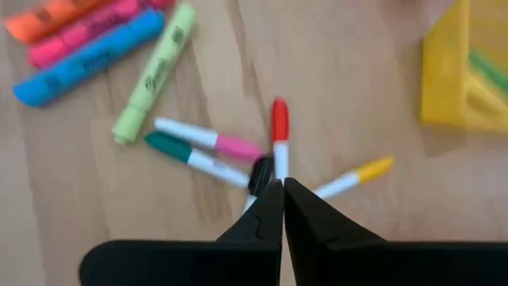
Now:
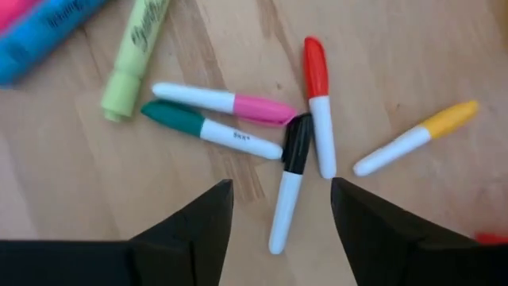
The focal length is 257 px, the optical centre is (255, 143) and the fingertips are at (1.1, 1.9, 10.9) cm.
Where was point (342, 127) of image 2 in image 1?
[296, 165]
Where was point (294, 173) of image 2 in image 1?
[256, 198]
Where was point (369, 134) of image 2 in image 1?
[316, 173]
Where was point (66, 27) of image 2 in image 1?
[94, 69]
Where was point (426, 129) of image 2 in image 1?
[357, 174]
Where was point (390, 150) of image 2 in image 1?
[330, 186]
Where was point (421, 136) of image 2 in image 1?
[353, 178]
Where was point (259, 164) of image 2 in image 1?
[231, 188]
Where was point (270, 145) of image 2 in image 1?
[240, 175]
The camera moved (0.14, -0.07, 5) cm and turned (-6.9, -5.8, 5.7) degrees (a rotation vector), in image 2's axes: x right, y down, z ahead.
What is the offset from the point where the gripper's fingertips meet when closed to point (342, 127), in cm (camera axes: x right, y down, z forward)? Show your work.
Match in image 1: (296, 165)
Lens distortion: small
With the camera's turn undone = (296, 165) rotated by (6.9, 5.8, -5.7) degrees = (324, 129)
Shift in x = 324 - 342 = -18 px
Pixels from centre = 324 - 255 = 69 px
Depth = (focal length × move right - pixels from centre × move ahead) / shift = (257 × 0.14 - 69 × 5) / (-18) = (35.98 - 345) / (-18) = -309.02 / (-18) = 17.2 cm
Right of the camera = (x - centre x) × depth / focal length = (342 - 255) × 17.2 / 257 = 5.8 cm
Down from the camera = (y - centre y) × depth / focal length = (127 - 143) × 17.2 / 257 = -1.1 cm
Offset = (right, down, depth) - fingertips = (5.8, -1.1, 17.2) - (1.1, 1.9, 10.9) = (4.7, -3.0, 6.3) cm
Between the fingers? no
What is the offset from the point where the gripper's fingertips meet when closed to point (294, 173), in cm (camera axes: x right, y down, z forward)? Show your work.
Match in image 1: (256, 198)
Lens distortion: small
With the camera's turn undone = (256, 198) rotated by (6.9, 5.8, -5.7) degrees = (286, 165)
Shift in x = 286 - 294 = -8 px, too small to triangulate
Estimated depth ≈ 15.5 cm
Right of the camera = (x - centre x) × depth / focal length = (294 - 255) × 15.5 / 257 = 2.4 cm
Down from the camera = (y - centre y) × depth / focal length = (173 - 143) × 15.5 / 257 = 1.8 cm
Offset = (right, down, depth) - fingertips = (2.4, 1.8, 15.5) - (1.1, 1.9, 10.9) = (1.3, -0.1, 4.6) cm
Between the fingers? no
